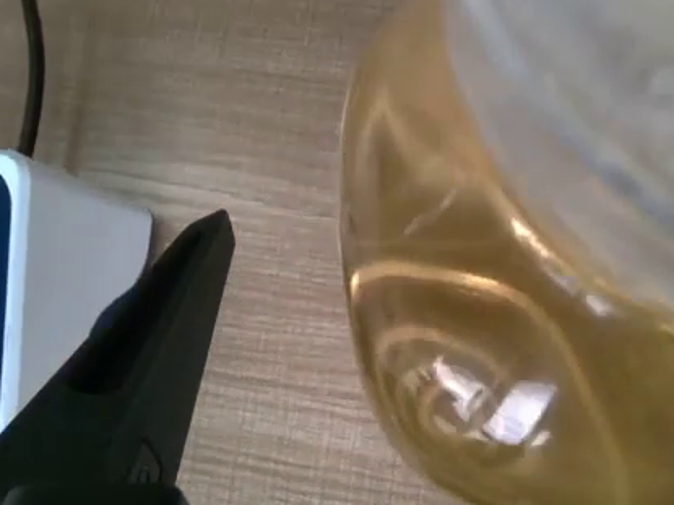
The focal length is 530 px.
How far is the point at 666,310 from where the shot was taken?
169mm

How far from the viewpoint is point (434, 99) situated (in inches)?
7.61

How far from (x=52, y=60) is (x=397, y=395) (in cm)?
18.7

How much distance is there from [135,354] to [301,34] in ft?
0.528

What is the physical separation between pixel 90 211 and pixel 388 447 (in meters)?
0.118

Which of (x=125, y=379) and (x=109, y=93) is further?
(x=109, y=93)

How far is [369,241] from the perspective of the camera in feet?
0.616

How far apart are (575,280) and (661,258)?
1.27 inches

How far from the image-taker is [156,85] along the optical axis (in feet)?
0.706

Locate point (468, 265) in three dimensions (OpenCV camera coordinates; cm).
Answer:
(4.5, 0.4, 17.9)

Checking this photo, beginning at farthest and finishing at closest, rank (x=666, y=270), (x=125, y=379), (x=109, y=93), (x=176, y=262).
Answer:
(x=109, y=93) → (x=666, y=270) → (x=176, y=262) → (x=125, y=379)

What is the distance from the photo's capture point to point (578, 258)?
0.176 meters

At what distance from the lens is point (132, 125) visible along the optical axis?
0.213 meters

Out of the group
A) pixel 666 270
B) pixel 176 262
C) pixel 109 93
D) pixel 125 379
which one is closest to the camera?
pixel 125 379

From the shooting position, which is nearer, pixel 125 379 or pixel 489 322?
pixel 125 379

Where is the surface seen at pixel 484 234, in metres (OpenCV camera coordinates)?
(0.052, -0.006, 0.181)

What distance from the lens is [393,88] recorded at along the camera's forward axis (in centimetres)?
19.7

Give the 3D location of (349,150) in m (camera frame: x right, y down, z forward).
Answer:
(0.005, -0.038, 0.197)

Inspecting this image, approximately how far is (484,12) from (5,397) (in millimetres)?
196

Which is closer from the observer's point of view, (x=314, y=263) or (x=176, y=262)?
(x=176, y=262)

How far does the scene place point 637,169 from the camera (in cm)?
18.1

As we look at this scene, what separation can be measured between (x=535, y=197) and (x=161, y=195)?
13.7cm

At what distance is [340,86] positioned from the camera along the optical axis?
0.205m
